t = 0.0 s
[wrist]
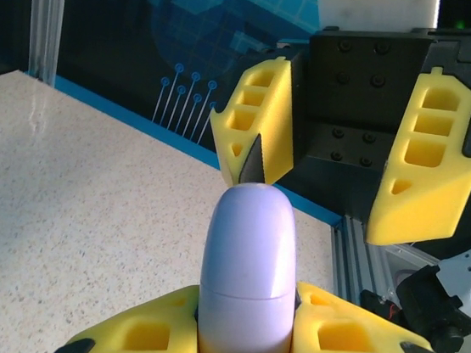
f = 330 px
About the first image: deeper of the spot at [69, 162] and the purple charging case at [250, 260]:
The spot at [69, 162]
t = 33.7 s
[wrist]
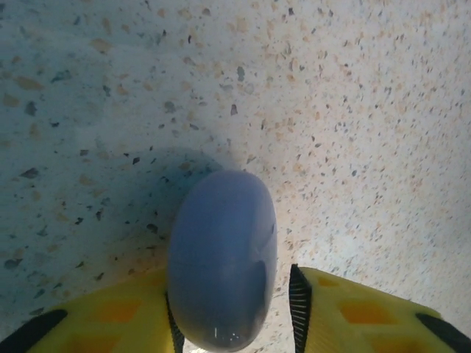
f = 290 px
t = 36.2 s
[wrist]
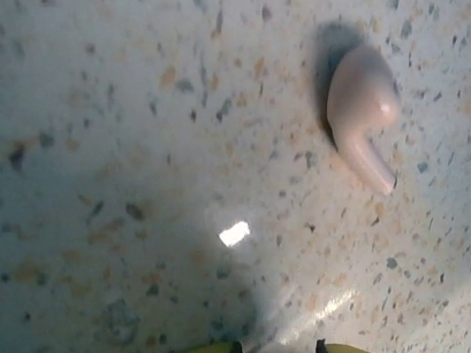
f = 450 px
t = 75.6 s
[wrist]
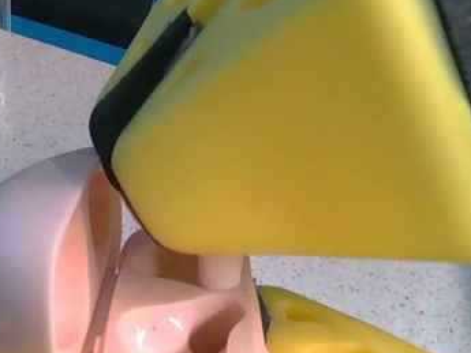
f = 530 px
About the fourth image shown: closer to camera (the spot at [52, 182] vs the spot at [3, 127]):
The spot at [52, 182]
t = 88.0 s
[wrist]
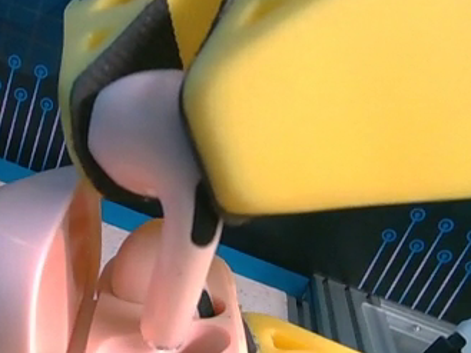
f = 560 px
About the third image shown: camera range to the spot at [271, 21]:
0.08 m
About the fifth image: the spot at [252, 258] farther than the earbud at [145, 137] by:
0.69 m
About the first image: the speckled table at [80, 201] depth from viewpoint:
0.47 m
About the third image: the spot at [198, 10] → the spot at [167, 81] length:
0.01 m
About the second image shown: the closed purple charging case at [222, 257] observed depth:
0.06 m
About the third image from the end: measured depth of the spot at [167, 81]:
0.07 m
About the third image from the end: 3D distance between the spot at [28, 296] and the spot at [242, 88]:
0.05 m
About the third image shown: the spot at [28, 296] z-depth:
0.07 m
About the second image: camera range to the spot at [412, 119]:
0.16 m
